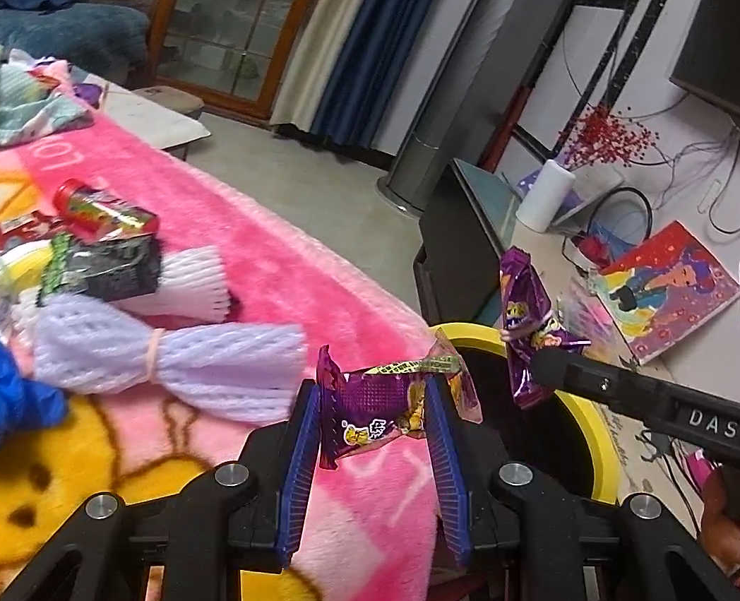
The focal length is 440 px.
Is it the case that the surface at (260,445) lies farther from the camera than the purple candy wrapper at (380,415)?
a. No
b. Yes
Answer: a
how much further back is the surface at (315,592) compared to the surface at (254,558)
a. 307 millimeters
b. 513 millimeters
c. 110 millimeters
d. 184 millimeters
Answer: c
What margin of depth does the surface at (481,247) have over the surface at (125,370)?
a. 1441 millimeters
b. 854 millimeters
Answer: b
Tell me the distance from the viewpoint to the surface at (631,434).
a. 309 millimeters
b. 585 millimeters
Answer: b
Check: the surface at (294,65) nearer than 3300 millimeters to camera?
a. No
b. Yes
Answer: b
